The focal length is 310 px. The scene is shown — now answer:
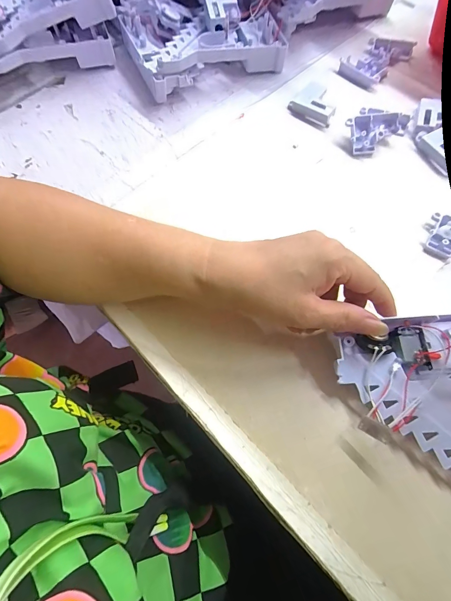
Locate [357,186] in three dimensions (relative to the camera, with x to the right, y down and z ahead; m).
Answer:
(0.132, -0.114, 0.309)

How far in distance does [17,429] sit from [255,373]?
156 millimetres

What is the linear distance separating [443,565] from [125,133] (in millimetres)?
449

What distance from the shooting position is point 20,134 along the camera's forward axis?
35.4 cm

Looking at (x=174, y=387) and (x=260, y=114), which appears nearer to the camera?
(x=174, y=387)

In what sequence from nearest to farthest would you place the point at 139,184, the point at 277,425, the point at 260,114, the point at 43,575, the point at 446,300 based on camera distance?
the point at 43,575
the point at 277,425
the point at 446,300
the point at 139,184
the point at 260,114

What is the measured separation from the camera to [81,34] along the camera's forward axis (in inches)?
14.28

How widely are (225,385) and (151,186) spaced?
0.211m

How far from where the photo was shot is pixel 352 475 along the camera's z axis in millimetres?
209

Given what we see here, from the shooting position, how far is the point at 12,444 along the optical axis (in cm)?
16.7

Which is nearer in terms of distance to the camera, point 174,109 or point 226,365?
point 226,365

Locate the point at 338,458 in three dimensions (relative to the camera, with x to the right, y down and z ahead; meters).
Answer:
(0.077, 0.108, 0.212)

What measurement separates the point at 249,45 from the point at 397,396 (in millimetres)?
389

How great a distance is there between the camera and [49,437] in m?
0.189

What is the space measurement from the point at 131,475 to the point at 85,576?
8.9 cm

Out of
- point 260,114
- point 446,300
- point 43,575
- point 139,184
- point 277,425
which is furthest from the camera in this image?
point 260,114

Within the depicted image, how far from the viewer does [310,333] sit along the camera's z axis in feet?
0.817

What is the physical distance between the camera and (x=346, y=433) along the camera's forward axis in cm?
21.7

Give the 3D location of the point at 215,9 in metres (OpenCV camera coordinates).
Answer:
(-0.011, -0.326, 0.347)

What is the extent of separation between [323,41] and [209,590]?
0.596m

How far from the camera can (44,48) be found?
357mm

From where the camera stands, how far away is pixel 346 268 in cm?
19.6

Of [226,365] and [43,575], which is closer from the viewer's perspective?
[43,575]
